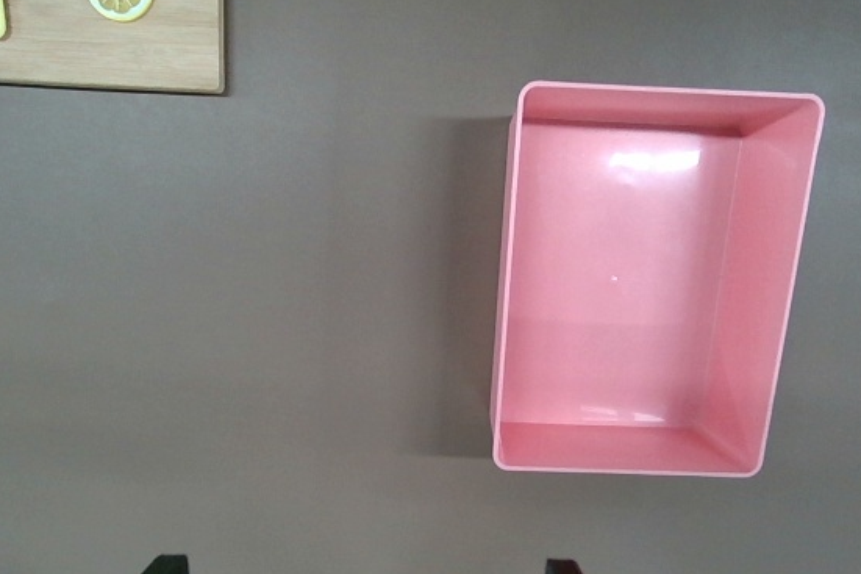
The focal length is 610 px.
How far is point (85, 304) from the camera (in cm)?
59.8
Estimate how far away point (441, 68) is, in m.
0.552
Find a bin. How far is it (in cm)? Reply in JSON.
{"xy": [507, 287], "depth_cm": 50.5}
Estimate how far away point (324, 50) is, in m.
0.549
